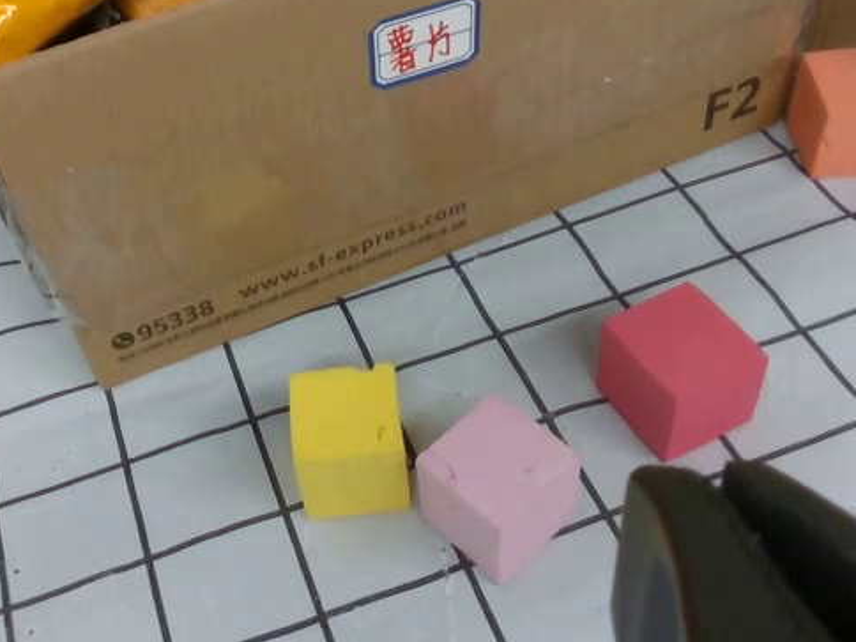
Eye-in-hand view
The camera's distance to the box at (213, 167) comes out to 351mm.
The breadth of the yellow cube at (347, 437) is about 36mm.
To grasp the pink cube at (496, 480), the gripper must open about 48mm.
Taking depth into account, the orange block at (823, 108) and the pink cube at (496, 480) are 213mm apart.
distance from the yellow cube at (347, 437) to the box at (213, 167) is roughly 99mm
